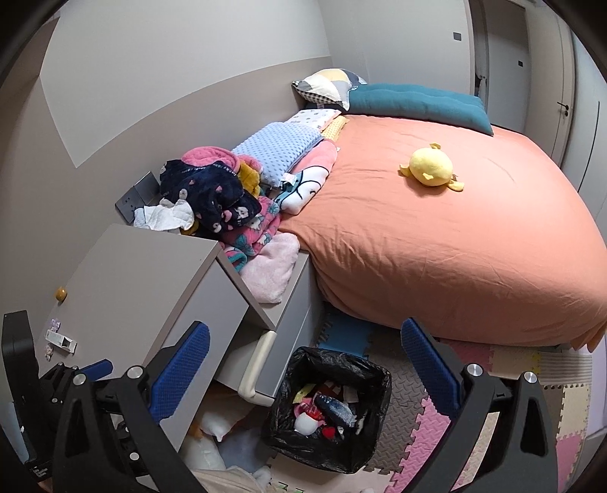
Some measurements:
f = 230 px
<question>Relative to the camera, is pixel (336, 356) farther off than pixel (421, 357)?</question>
<answer>Yes</answer>
<question>Relative to the camera, is pixel (342, 83) farther off than pixel (461, 209)?</question>
<answer>Yes</answer>
<question>Relative to the camera, is pixel (379, 357) farther off than pixel (356, 278)?</question>
<answer>Yes</answer>
<question>In this picture, how far from the camera is pixel (352, 326)? Use a full sentence.</question>
<answer>Pixel (352, 326) is at a depth of 38.2 inches.</answer>
